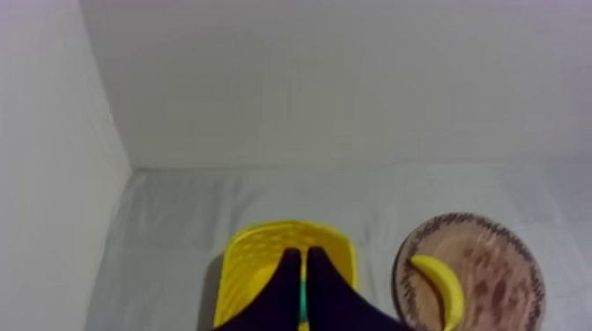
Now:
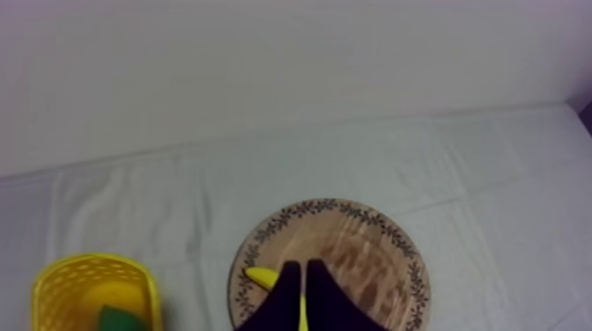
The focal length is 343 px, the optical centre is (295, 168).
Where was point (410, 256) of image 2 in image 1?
[529, 261]
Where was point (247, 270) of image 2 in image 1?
[413, 257]
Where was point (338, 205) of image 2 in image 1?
[475, 218]
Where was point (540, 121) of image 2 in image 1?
out of view
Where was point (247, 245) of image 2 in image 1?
[410, 241]
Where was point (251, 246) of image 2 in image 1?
[412, 242]
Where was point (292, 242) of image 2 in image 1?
[441, 243]
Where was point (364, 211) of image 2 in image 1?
[494, 225]
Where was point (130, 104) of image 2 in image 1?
[319, 120]
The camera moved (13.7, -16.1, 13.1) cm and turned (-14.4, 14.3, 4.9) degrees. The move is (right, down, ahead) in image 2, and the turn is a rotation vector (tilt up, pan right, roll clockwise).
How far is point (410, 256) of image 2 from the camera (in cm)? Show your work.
Same point in image 1: (529, 261)
Lens distortion: too large to triangulate
Estimated depth ≈ 56.8 cm
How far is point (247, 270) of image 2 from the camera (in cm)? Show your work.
Same point in image 1: (413, 257)
Lens distortion: too large to triangulate
Estimated depth ≈ 51.3 cm
